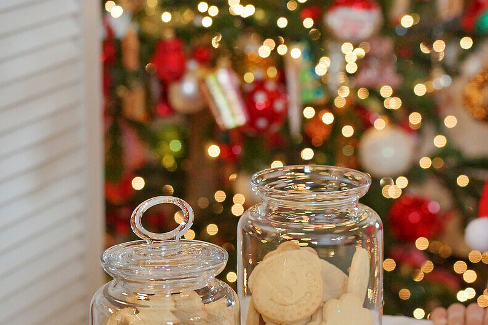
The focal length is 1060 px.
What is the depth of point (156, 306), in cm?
75.5
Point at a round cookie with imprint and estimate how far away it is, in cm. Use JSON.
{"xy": [286, 287], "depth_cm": 80.5}
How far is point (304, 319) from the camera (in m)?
0.811
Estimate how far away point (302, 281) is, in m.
0.803
